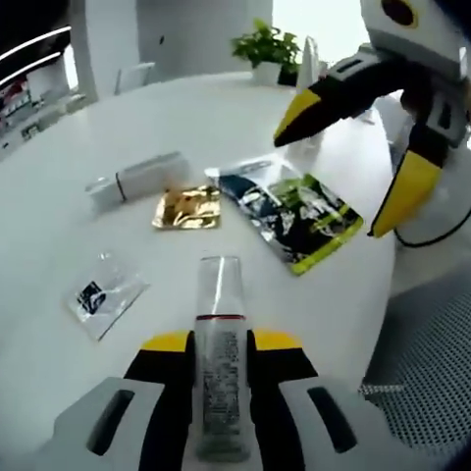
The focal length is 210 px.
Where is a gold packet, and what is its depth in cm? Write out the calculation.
Location: (190, 208)
Endpoints: (157, 208), (218, 206)
Size in pixels = √((218 - 157)² + (208 - 206)²) = 61 px
Actual size ≈ 6.3 cm
Distance = focal length · actual size / size in pixels = 210 · 6.3 / 61 = 21.7 cm
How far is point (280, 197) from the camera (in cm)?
20.7
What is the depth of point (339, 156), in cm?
28.8
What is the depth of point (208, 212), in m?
0.20
